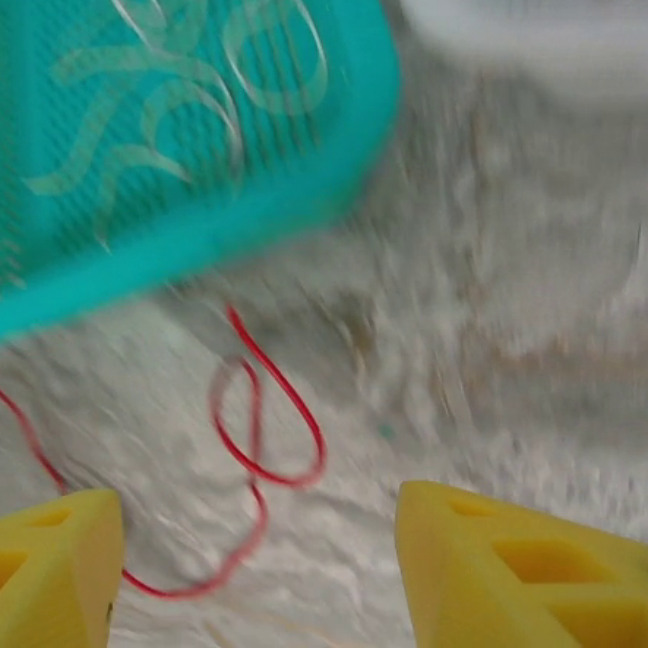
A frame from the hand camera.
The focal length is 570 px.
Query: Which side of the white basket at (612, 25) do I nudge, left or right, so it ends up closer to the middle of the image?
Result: Right
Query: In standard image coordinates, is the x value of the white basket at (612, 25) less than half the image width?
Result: No
